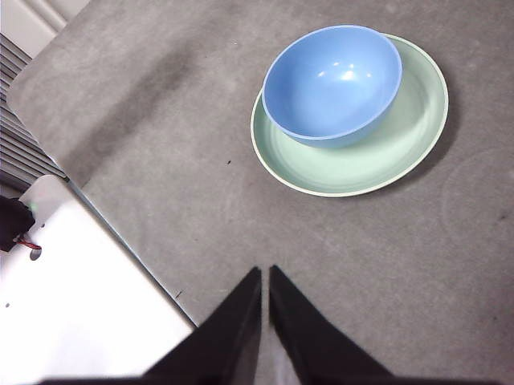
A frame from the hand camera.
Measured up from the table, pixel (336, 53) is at 3.4 cm.
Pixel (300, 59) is 4.2 cm above the table.
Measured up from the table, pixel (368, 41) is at 5.1 cm.
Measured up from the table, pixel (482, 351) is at 0.0 cm.
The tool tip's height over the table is 22.5 cm.
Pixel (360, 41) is 4.8 cm above the table.
